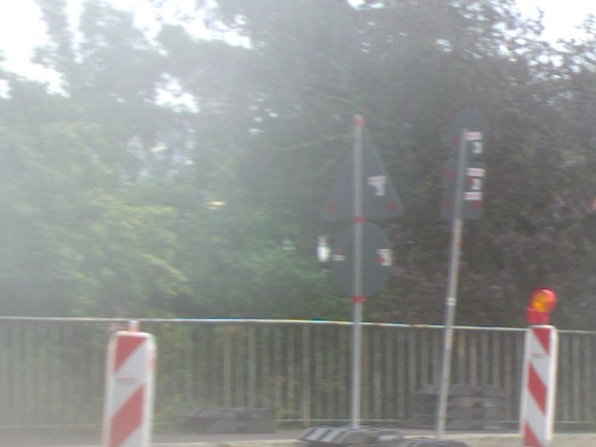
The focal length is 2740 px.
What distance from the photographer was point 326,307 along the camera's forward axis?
94.7 feet

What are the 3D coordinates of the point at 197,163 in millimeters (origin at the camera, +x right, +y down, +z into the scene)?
(-1320, -786, 36005)

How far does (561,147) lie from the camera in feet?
90.5

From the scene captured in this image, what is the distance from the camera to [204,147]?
3127 cm

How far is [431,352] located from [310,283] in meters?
2.53

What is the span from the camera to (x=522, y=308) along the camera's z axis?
28.4 meters

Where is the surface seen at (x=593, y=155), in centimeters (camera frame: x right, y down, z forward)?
(294, -67, 2744)

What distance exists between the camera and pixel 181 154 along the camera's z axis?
36.0 metres

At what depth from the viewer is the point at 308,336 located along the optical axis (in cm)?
2975

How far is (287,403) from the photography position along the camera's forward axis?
28.3 meters

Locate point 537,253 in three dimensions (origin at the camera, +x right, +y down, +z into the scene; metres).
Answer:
(2.36, 0.29, 27.14)

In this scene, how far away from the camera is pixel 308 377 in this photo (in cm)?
2873

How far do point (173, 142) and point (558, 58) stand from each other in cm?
909

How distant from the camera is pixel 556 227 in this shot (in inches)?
1075
